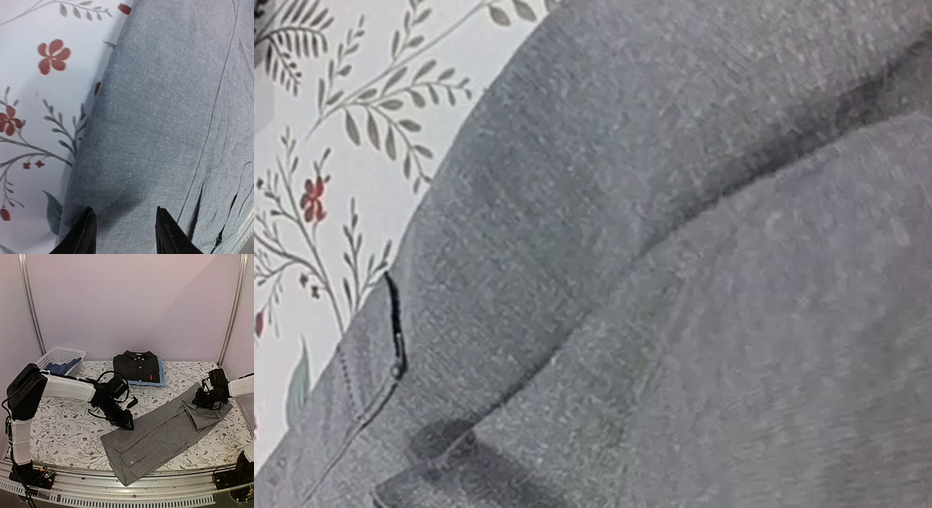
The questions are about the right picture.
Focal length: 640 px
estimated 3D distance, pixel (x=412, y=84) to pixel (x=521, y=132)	1.5 inches
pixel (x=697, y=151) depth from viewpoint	4.2 inches
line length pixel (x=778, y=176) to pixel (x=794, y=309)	0.9 inches
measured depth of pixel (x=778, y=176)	3.9 inches
